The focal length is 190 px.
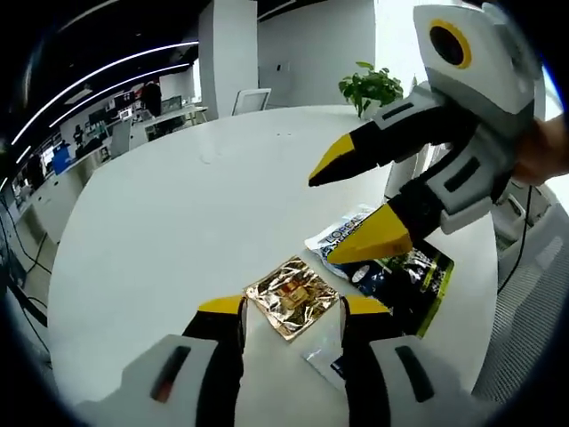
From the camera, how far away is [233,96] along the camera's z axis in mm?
2303

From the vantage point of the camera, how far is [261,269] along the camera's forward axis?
0.588ft

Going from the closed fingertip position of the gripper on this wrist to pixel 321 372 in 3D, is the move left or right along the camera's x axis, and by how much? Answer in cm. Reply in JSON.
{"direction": "right", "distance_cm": 2.7}

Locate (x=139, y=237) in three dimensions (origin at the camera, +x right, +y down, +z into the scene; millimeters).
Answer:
(-215, 34, 206)

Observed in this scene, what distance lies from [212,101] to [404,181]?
9.408ft

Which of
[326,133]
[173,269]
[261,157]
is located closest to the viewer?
[173,269]

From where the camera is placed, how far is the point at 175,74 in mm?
3807

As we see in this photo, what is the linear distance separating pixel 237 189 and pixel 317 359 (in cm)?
25.8

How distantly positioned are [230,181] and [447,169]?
31.1cm

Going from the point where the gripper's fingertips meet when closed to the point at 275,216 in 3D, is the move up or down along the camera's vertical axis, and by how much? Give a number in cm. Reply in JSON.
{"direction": "up", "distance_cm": 4.6}

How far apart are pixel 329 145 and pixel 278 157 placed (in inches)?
6.18

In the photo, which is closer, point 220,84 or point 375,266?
point 375,266

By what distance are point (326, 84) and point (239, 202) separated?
283.8 centimetres

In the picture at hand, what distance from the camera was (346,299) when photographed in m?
0.092

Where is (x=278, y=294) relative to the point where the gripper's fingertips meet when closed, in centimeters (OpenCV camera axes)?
(-0.6, 2.2, 3.4)

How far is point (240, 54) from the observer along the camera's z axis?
195.7 cm

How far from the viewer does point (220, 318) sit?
7.7 cm

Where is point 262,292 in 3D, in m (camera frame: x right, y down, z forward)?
(-0.024, 0.072, 0.159)

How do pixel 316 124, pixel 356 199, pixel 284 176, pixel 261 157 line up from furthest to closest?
1. pixel 316 124
2. pixel 261 157
3. pixel 284 176
4. pixel 356 199

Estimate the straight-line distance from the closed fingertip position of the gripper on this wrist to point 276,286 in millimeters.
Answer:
44

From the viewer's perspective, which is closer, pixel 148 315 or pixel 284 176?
pixel 148 315

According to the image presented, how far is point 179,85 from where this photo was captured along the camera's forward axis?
4135mm

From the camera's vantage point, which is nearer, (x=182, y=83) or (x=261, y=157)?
(x=261, y=157)

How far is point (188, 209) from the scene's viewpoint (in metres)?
0.256

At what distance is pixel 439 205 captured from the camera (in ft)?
0.226

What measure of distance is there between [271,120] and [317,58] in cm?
242.3

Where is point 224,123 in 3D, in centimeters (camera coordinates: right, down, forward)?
(-29.6, -41.4, 76.1)
